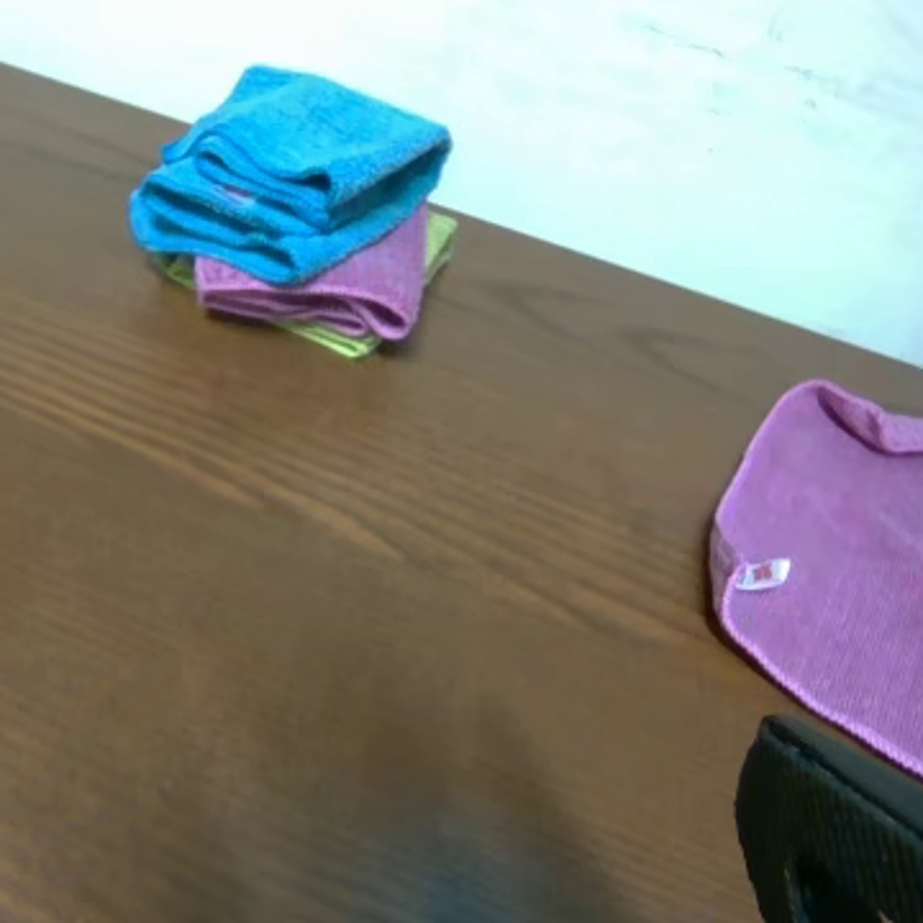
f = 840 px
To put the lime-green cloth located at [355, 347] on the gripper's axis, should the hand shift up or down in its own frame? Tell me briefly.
You'd move down.
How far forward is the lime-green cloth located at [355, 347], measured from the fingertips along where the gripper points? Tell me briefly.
334 mm more.
